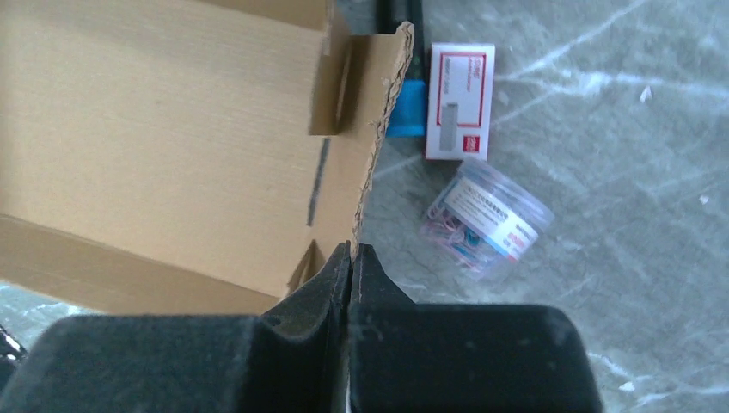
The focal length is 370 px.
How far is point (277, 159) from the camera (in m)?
0.25
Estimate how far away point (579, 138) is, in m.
0.23
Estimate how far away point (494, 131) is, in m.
0.24
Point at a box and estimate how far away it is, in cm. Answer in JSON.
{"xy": [462, 64], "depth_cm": 22.1}
